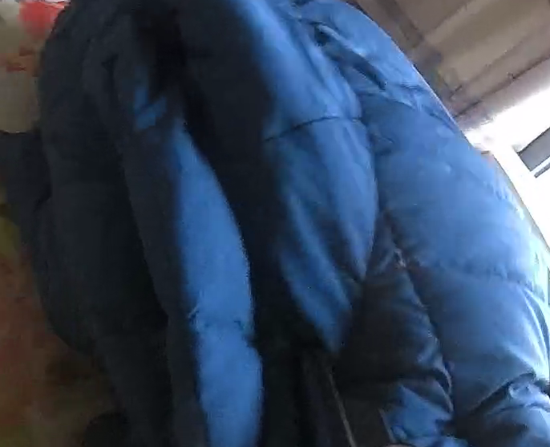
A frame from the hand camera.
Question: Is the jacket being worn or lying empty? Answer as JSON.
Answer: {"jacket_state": "lying empty"}

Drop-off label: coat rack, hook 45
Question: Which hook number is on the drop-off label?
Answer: The label says hook 45.

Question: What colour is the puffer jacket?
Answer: Blue

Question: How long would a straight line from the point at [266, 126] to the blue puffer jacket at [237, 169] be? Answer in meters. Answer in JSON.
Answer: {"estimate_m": 0.013}

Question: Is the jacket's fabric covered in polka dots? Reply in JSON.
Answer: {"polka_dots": false, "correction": "the jacket's fabric is plain, with quilted seams"}

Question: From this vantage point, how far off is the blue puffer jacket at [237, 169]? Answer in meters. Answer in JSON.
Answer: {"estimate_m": 0.123}

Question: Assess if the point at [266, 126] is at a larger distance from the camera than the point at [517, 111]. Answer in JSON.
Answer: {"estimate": false}

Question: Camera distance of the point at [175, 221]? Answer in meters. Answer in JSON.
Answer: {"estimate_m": 0.110}

